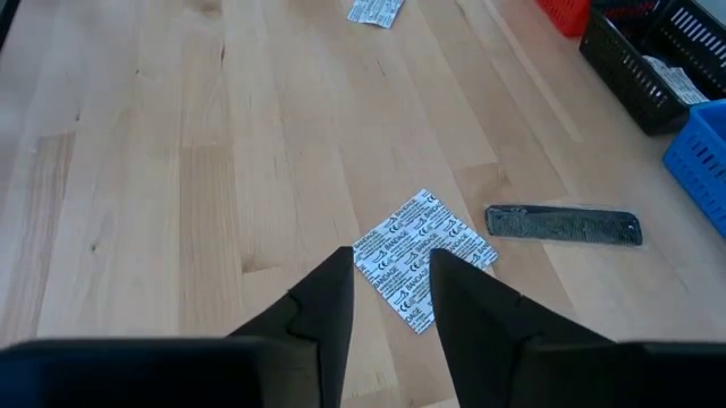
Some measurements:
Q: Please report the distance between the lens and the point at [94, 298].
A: 26.4 centimeters
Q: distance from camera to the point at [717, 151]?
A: 28.6 centimeters
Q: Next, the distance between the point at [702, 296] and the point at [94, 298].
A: 45.1 centimeters
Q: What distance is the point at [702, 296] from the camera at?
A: 27.6 centimeters
